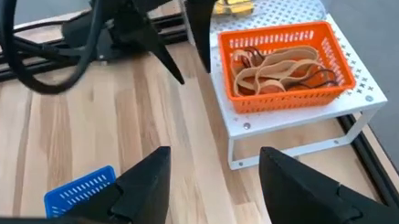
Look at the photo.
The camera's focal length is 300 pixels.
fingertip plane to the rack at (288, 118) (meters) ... 0.273
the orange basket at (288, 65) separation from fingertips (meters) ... 0.342
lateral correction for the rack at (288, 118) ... right
